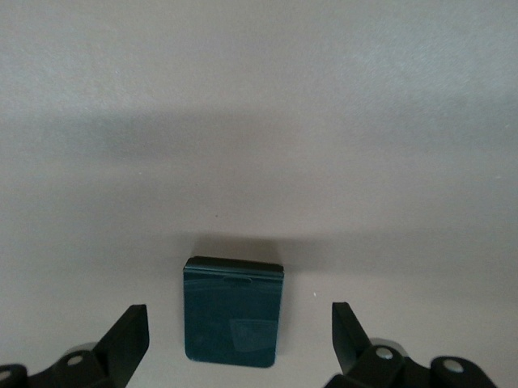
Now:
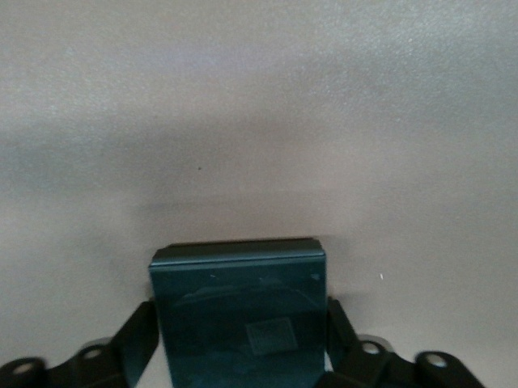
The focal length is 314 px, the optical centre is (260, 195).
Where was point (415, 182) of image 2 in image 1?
[342, 244]
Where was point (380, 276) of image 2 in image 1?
[314, 294]
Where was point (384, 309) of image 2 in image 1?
[315, 316]
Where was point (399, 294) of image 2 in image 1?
[325, 308]
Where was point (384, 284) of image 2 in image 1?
[317, 300]
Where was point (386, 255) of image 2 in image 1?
[320, 283]
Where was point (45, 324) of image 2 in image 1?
[107, 290]
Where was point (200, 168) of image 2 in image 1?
[218, 215]
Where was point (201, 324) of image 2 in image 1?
[204, 305]
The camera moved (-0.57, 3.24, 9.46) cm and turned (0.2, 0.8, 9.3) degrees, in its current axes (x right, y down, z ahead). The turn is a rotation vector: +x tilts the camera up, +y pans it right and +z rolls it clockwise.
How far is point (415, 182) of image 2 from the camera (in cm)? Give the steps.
Match in image 1: (342, 244)
Lens distortion: small
With the camera's turn undone = (342, 244) rotated by (-0.2, -0.8, -9.3) degrees = (344, 231)
Shift in x = 344 − 415 = -71 px
Pixels from centre = 344 − 260 = 84 px
Depth = (focal length × move right − pixels from centre × move ahead) / shift = (314 × (-0.57) − 84 × 9.46) / (-71) = (-178.98 − 794.64) / (-71) = -973.62 / (-71) = 13.7 cm
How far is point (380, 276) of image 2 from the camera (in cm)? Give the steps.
Match in image 1: (314, 294)
Lens distortion: small
With the camera's turn undone = (314, 294) rotated by (-0.2, -0.8, -9.3) degrees = (325, 285)
Shift in x = 325 − 380 = -55 px
Pixels from centre = 325 − 260 = 65 px
Depth = (focal length × move right − pixels from centre × move ahead) / shift = (314 × (-0.57) − 65 × 9.46) / (-55) = (-178.98 − 614.9) / (-55) = -793.88 / (-55) = 14.4 cm
